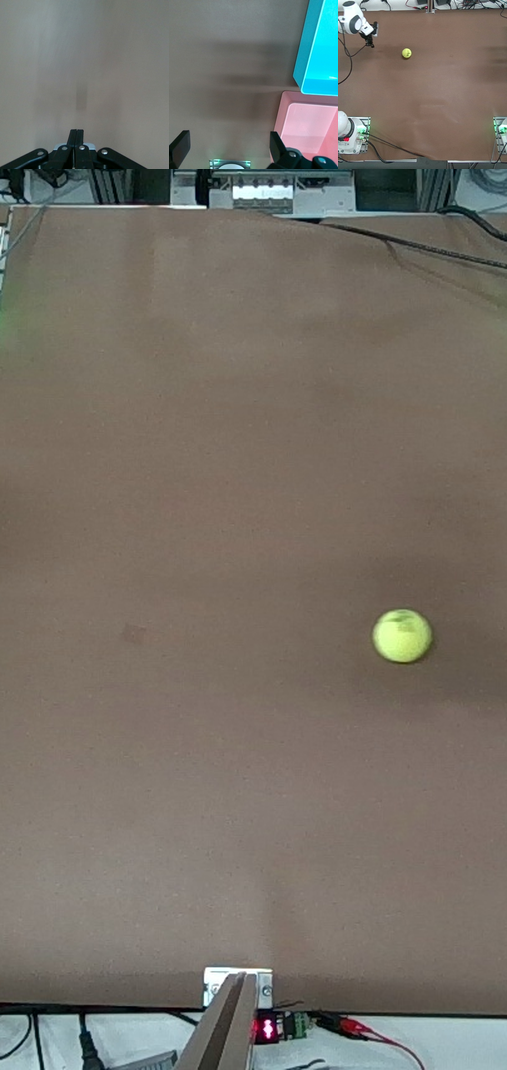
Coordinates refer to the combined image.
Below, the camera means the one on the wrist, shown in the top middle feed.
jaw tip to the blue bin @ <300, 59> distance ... 13.1 in.
